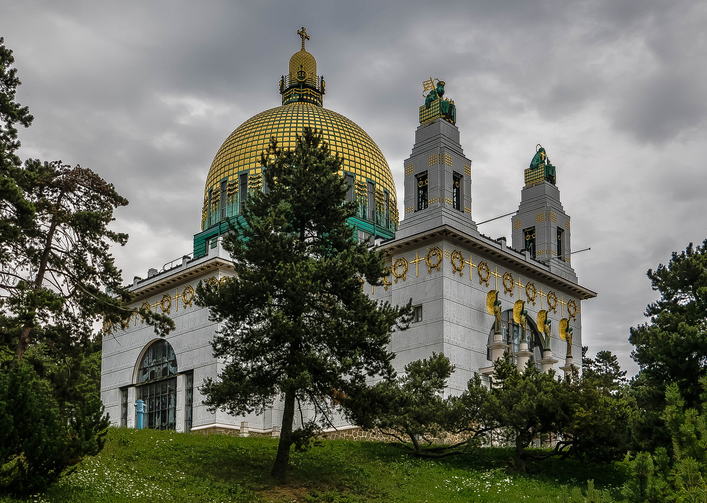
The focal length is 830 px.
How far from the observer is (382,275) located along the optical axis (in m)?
23.2

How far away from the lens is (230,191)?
44562 millimetres

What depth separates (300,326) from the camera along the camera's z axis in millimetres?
22062

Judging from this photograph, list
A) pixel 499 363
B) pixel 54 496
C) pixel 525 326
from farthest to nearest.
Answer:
pixel 525 326
pixel 499 363
pixel 54 496

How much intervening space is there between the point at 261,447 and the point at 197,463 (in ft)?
12.3

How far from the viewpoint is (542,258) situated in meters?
41.0

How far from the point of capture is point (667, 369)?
2469 cm

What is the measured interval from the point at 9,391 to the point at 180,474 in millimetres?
5889

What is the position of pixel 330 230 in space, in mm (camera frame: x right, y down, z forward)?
(-667, -600, 23875)

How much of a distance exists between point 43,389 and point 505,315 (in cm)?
2286

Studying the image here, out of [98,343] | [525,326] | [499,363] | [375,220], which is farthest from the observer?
[98,343]

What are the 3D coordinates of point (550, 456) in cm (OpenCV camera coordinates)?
(661, 687, 2764)

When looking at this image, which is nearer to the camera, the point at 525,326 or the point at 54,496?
the point at 54,496

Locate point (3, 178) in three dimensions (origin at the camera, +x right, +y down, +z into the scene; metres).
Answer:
(-8.91, -1.87, 20.98)

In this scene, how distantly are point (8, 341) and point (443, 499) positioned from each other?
13.2 meters

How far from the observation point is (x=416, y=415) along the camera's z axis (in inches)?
1010

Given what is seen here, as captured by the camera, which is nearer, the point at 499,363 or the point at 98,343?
the point at 499,363

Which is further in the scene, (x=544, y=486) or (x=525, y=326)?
(x=525, y=326)

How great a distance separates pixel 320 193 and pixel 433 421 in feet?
26.9

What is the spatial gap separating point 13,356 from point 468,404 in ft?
45.5

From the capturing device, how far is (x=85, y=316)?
2519 cm

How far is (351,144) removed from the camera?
4606cm

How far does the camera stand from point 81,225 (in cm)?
2423
